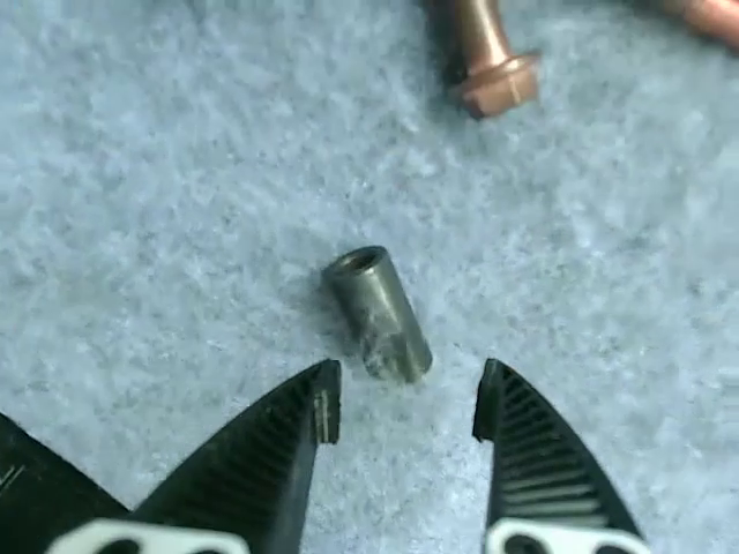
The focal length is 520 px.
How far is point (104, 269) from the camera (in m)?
0.141
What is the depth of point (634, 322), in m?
0.145
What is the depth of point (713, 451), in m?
0.163
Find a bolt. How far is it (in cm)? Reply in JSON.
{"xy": [499, 83], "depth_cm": 10.6}
